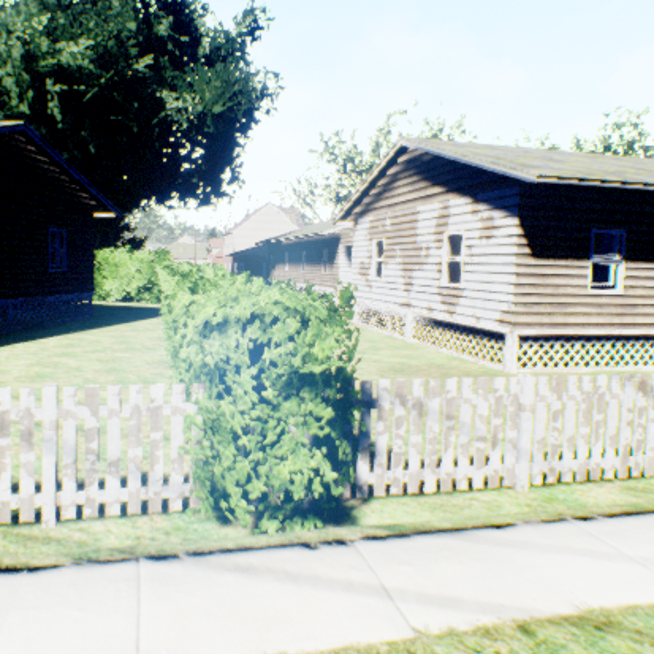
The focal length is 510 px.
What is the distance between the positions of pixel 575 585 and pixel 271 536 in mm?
2369

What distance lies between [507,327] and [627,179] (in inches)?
163

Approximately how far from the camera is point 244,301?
4.37 m

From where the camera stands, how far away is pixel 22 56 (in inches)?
1117

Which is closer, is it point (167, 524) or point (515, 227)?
point (167, 524)

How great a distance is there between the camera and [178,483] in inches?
190

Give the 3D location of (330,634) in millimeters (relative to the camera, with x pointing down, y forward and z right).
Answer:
(1966, 3430, -6)

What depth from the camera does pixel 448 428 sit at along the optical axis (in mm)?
5751

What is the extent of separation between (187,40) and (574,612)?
42.8 m

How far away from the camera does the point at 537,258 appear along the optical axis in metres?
12.9

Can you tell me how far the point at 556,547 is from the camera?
4.80 meters

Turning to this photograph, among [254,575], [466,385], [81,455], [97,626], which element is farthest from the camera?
[81,455]

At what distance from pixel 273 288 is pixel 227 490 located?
6.38 ft

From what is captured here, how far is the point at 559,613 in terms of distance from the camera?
390cm

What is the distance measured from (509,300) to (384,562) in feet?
32.1

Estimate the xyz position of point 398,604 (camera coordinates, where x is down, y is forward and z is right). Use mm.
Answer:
(1939, 3805, 471)

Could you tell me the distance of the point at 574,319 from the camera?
13432mm

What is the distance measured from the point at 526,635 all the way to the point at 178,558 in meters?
2.51

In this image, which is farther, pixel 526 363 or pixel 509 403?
pixel 526 363

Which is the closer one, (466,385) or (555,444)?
(466,385)

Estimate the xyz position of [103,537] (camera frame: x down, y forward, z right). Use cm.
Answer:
(186, 441, -200)

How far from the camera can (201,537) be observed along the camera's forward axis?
457 cm

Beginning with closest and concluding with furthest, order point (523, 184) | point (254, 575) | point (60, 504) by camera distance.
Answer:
point (254, 575)
point (60, 504)
point (523, 184)
